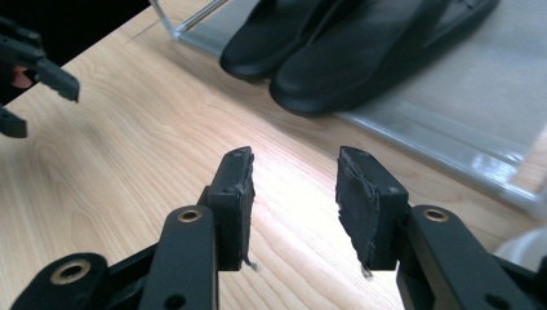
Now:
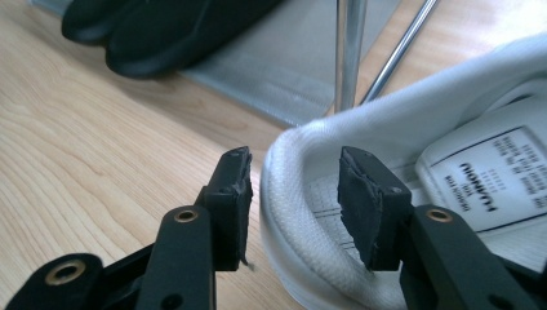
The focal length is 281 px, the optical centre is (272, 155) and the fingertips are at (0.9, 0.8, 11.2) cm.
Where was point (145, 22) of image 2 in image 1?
[308, 64]
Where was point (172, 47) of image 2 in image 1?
[344, 89]
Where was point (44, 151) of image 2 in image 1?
[192, 171]
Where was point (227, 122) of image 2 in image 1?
[392, 167]
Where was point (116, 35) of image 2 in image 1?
[280, 73]
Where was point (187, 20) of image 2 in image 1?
[358, 65]
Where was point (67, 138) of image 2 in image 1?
[215, 162]
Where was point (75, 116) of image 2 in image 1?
[222, 142]
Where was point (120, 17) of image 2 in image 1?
[279, 57]
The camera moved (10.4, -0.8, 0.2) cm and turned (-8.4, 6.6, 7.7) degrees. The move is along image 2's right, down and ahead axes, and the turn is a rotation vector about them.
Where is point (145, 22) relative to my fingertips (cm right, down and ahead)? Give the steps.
In image 1: (308, 64)
Lens distortion: small
Corrected for the turn = (308, 64) rotated by (8.4, -6.6, -7.7) degrees = (261, 15)
Shift in x = 261 - 145 = 116 px
Pixels from centre = 261 - 272 = -11 px
Depth = (focal length * move right - pixels from centre * move ahead) / shift = (281 * 10.4 - (-11) * 0.2) / 116 = (2922.4 - (-2.2)) / 116 = 2924.6 / 116 = 25.2 cm
Right of the camera = (x - centre x) * depth / focal length = (145 - 272) * 25.2 / 281 = -11.4 cm
Down from the camera = (y - centre y) * depth / focal length = (22 - 155) * 25.2 / 281 = -11.9 cm
Offset = (right, down, depth) - fingertips = (-11.4, -11.9, 25.2) - (0.9, 0.8, 11.2) = (-12.3, -12.7, 14.0) cm
Would closing now pinch that exact spot? no
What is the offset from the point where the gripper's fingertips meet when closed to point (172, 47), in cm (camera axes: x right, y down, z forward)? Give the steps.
In image 1: (344, 89)
Lens distortion: small
Corrected for the turn = (344, 89) rotated by (8.4, -6.6, -7.7) degrees = (301, 38)
Shift in x = 301 - 172 = 129 px
Pixels from centre = 301 - 272 = 29 px
Depth = (focal length * move right - pixels from centre * move ahead) / shift = (281 * 10.4 - 29 * 0.2) / 129 = (2922.4 - 5.8) / 129 = 2916.6 / 129 = 22.6 cm
Right of the camera = (x - centre x) * depth / focal length = (172 - 272) * 22.6 / 281 = -8.0 cm
Down from the camera = (y - centre y) * depth / focal length = (47 - 155) * 22.6 / 281 = -8.7 cm
Offset = (right, down, depth) - fingertips = (-8.0, -8.7, 22.6) - (0.9, 0.8, 11.2) = (-8.9, -9.5, 11.4) cm
Would closing now pinch that exact spot? no
